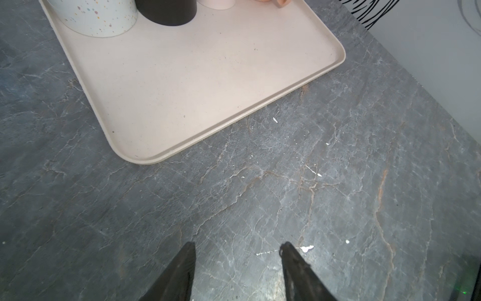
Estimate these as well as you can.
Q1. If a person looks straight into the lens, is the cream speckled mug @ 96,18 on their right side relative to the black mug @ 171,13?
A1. yes

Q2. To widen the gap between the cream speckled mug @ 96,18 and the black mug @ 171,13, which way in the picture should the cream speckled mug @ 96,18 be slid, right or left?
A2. left

